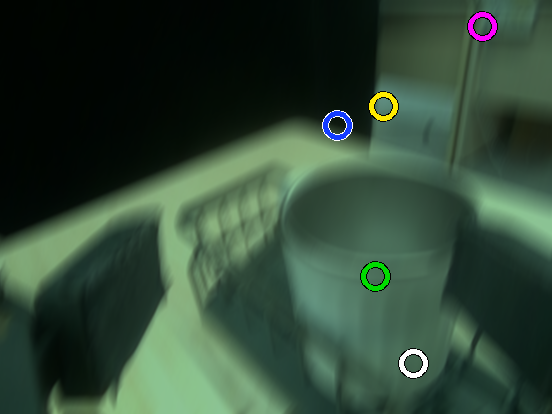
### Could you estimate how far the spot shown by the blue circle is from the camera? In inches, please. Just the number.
60.4

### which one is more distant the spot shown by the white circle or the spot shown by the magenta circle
spot shown by the magenta circle

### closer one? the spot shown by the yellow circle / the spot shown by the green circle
spot shown by the green circle

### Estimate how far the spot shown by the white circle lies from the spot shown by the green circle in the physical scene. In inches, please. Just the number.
2.3

